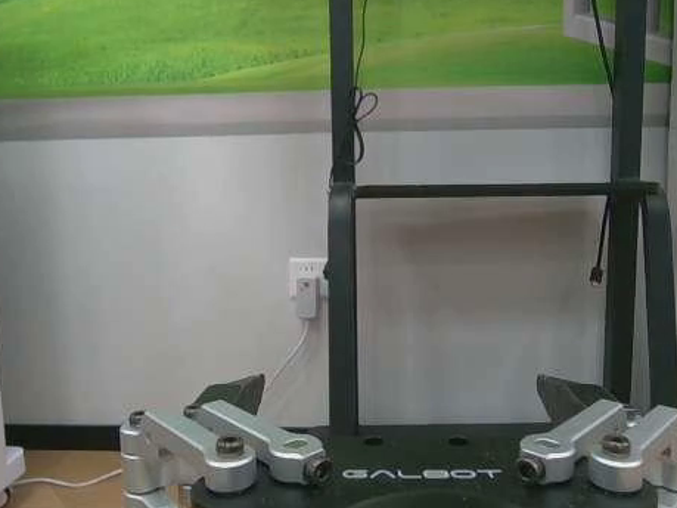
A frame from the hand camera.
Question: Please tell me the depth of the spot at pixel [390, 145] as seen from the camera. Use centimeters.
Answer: 117.5

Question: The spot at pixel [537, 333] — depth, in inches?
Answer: 47.0

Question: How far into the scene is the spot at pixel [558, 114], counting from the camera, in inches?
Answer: 44.5

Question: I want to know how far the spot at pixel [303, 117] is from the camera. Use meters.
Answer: 1.182

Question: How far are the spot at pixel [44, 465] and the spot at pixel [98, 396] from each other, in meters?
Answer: 0.169

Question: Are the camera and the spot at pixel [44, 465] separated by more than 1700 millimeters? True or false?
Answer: false

